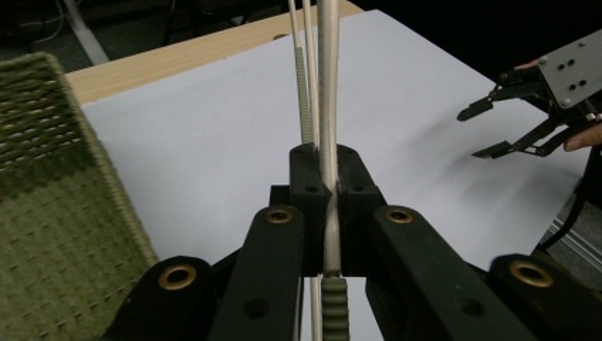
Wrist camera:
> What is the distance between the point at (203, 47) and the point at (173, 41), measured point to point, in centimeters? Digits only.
101.6
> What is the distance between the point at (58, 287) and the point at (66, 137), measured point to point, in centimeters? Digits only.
16.6
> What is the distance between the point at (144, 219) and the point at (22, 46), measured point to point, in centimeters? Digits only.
169.7
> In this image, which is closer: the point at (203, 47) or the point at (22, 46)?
point at (203, 47)
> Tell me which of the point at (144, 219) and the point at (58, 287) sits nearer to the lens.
point at (58, 287)
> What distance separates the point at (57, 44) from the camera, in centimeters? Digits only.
145.4
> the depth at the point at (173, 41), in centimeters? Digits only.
139.3
